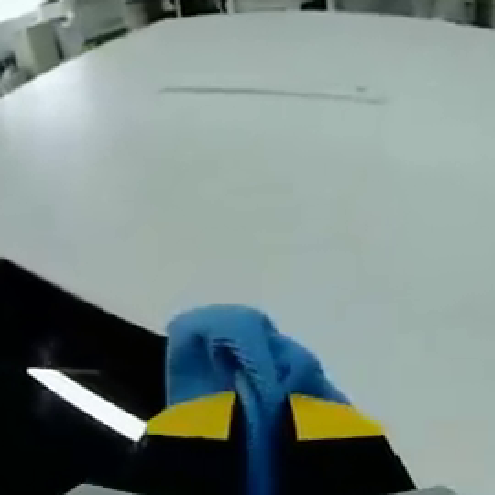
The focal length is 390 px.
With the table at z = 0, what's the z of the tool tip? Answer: Approximately 1.4 in.
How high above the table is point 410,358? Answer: Approximately 0.0 in.
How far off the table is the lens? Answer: Approximately 6.3 in.
